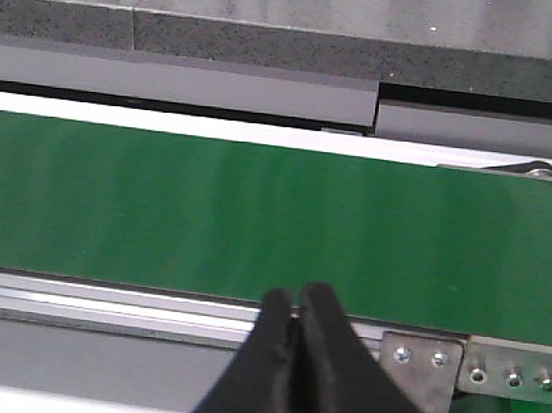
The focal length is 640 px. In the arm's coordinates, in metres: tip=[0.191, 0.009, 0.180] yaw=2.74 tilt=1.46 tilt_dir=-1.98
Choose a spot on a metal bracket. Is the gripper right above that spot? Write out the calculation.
Metal bracket: at (424, 365)
Where the gripper would land: below the image
Offset right in the image ≈ 0.058 m
Offset up in the image ≈ 0.118 m
Image right, in the arm's axes = (cos(yaw), sin(yaw)) = (cos(2.74), sin(2.74)) = (-0.920, 0.391)
Image up, in the arm's axes = (-sin(yaw), cos(yaw)) = (-0.391, -0.920)
Move = offset right · image right + offset up · image up = 0.058 · (-0.920, 0.391) + 0.118 · (-0.391, -0.920) = (-0.099, -0.086) m
New position = tip + move = (0.191, 0.009) + (-0.099, -0.086) = (0.092, -0.077) m
Distance to move = √((-0.099)² + (-0.086)²) = 0.131 m
Lined up (within 0.02 m)? 0.131 ≥ 0.02, so no
